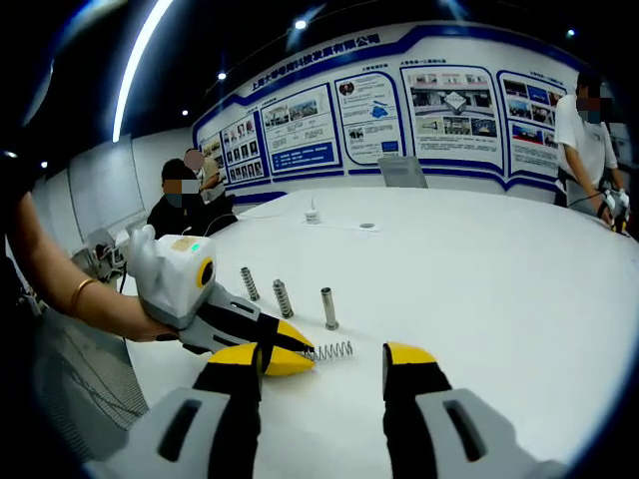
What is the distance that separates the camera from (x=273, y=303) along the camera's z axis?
1.018 feet

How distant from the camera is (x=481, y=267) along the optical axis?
29.5 cm

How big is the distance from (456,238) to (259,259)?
0.460 metres

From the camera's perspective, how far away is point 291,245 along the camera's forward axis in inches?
20.07

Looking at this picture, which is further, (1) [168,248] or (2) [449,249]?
(2) [449,249]

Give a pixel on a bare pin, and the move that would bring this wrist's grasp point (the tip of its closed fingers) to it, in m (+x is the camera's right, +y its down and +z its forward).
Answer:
(328, 308), offset (0.002, 0.010, 0.109)

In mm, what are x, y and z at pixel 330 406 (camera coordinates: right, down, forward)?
(7, 147, 152)

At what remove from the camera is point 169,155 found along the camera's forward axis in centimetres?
343.2

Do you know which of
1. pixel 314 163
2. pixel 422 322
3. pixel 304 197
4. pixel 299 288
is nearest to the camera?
pixel 422 322

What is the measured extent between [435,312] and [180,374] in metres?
0.342

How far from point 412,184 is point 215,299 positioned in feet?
5.028

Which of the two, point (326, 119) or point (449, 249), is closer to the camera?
point (449, 249)

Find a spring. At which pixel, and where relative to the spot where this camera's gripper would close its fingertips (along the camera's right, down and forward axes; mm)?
[334, 349], offset (9, 54, 89)

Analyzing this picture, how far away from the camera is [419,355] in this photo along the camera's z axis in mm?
78

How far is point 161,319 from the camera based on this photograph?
5.20 inches

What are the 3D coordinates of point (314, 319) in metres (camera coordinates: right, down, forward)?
(-0.012, 0.098, 0.268)

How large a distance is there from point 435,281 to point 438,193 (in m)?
0.704

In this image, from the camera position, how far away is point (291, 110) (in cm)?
229.9

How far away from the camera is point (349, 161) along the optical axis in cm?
227.0
